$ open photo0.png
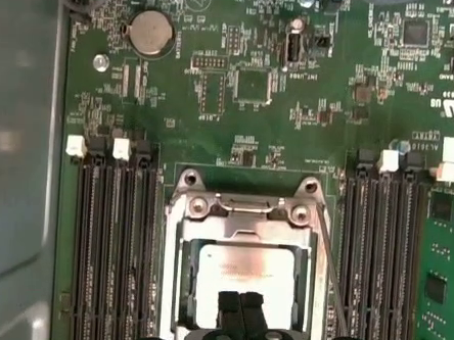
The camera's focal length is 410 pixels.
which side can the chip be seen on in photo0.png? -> right
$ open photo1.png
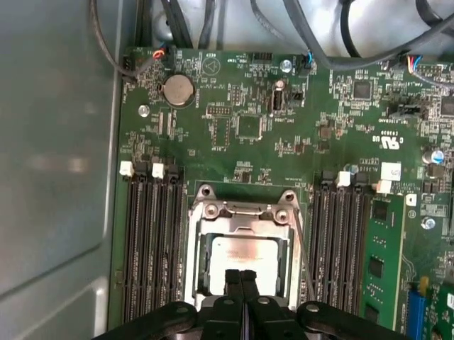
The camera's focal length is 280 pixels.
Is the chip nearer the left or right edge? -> right
